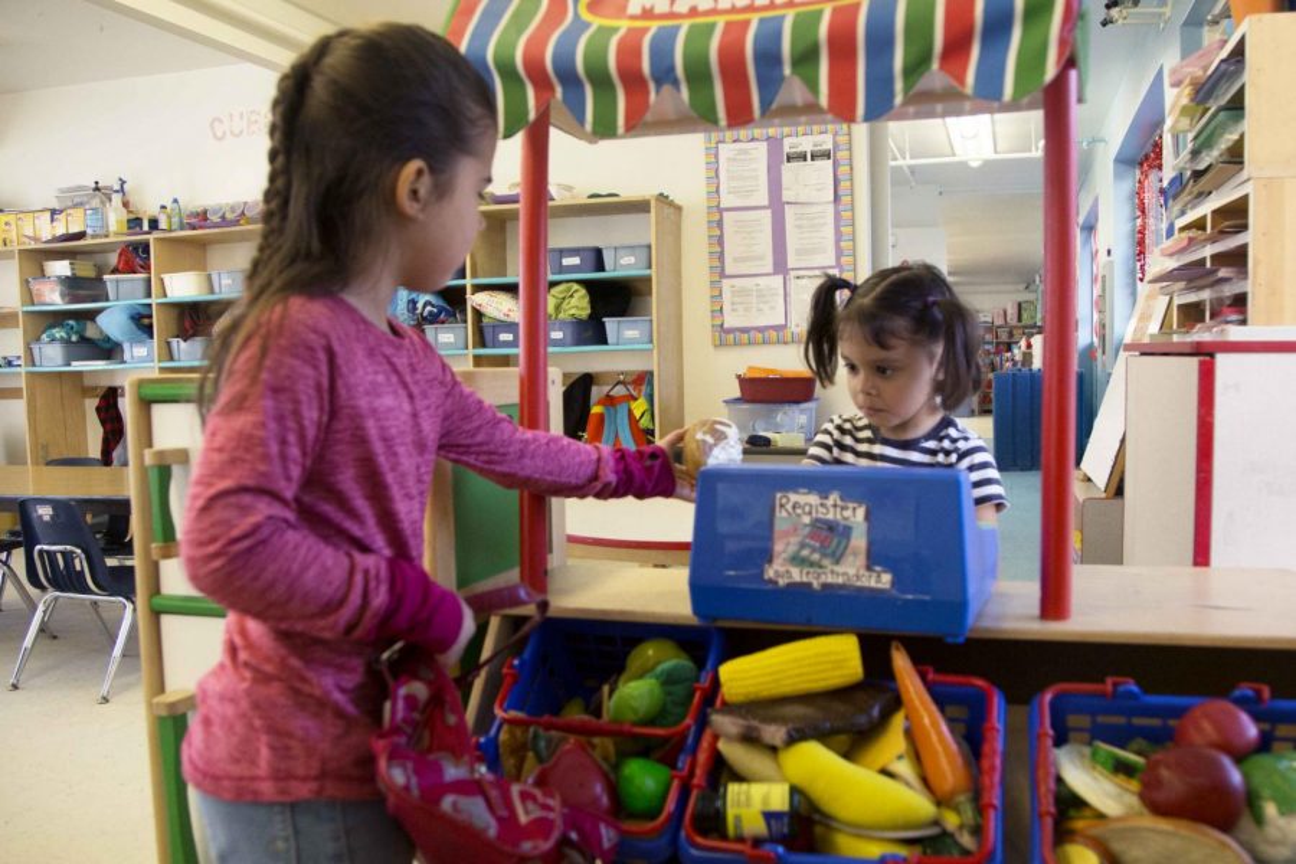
Query: What is the direct line distance between the toy red tomato at (1194, 786) and the toy corn on the cob at (794, 668)? Answer in m. Round it. Digits only.
Result: 0.4
Query: How about the toy corn on the cob, does it exceed 0.1 m across? Write 1 for yes and 0 for no.
Result: 0
Query: At what distance from the camera does the white plastic container at (772, 416) appear? Answer in m. Round it. Digits only.
Result: 4.6
Query: In the real world, how long is the toy carrot? Answer in m. Round it. Digits only.
Result: 0.2
Query: Does the toy carrot fit in 0.07 m of space side to side? Write 1 for yes and 0 for no.
Result: 1
Query: Decide: the toy corn on the cob or the toy red tomato at (1194, 786), larger in actual size.
Result: toy corn on the cob
